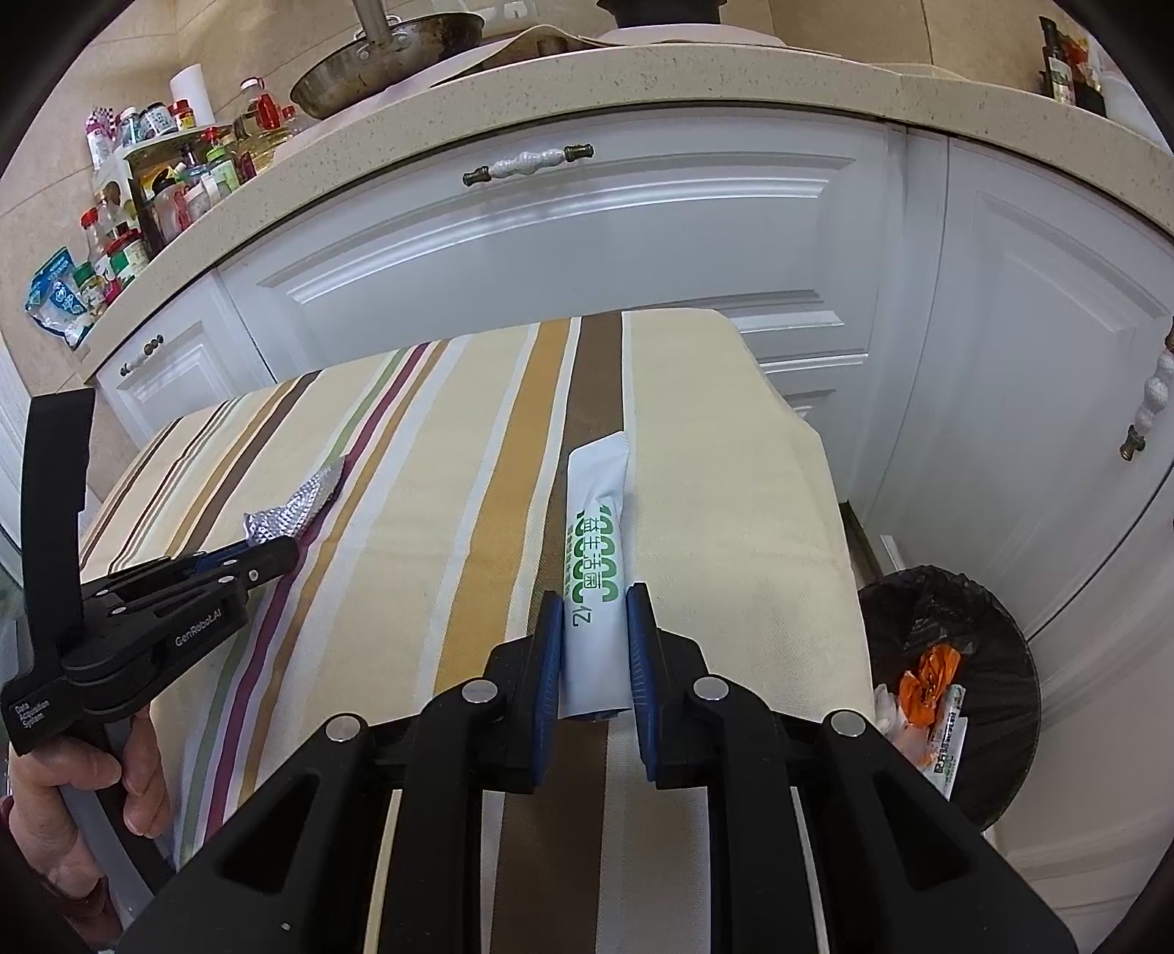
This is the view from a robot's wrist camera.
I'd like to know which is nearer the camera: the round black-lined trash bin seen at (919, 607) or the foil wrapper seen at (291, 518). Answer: The foil wrapper.
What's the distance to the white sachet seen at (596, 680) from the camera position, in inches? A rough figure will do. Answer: ~4 in.
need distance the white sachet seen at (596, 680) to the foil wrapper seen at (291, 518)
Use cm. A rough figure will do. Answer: ~19 cm.
